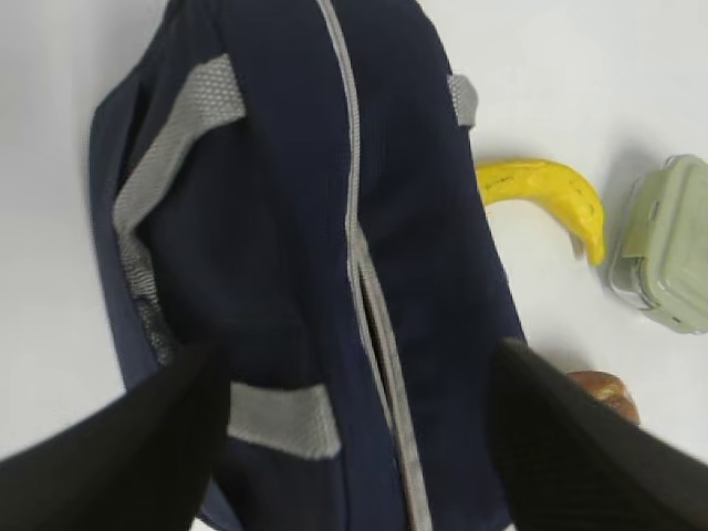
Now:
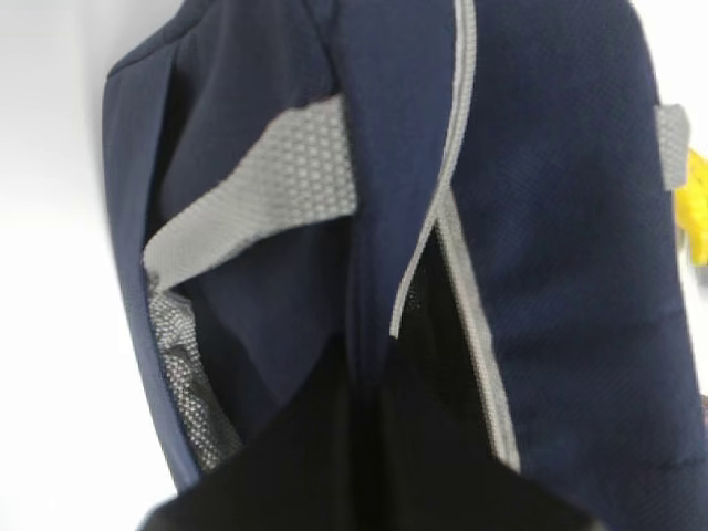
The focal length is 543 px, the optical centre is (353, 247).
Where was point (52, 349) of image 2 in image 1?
[61, 329]
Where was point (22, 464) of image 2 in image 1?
[30, 427]
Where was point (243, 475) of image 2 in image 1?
on the gripper
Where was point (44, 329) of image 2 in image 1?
[56, 312]
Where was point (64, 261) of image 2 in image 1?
[75, 258]
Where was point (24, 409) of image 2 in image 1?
[36, 379]
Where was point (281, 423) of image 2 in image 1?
on the gripper
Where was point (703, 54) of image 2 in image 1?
[585, 108]
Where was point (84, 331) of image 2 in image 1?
[88, 315]
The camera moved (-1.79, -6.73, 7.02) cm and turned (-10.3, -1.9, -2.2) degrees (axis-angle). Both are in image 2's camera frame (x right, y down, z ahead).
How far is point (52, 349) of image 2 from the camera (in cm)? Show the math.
In image 1: (61, 329)
Lens distortion: small
Corrected for the turn = (61, 329) rotated by (10.3, 1.9, 2.2) degrees = (85, 220)
Shift in y = 220 − 349 = -129 px
Pixels from centre = 220 − 247 = -27 px
Depth = (focal length × move down − pixels from centre × move ahead) / shift = (543 × (-6.73) − (-27) × 7.02) / (-129) = (-3654.39 − (-189.54)) / (-129) = -3464.85 / (-129) = 26.9 cm
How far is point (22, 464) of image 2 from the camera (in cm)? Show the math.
In image 1: (30, 427)
Lens distortion: small
Corrected for the turn = (30, 427) rotated by (10.3, 1.9, 2.2) degrees = (61, 310)
Shift in y = 310 − 464 = -154 px
Pixels from centre = 310 − 247 = 63 px
Depth = (focal length × move down − pixels from centre × move ahead) / shift = (543 × (-6.73) − 63 × 7.02) / (-154) = (-3654.39 − 442.26) / (-154) = -4096.65 / (-154) = 26.6 cm
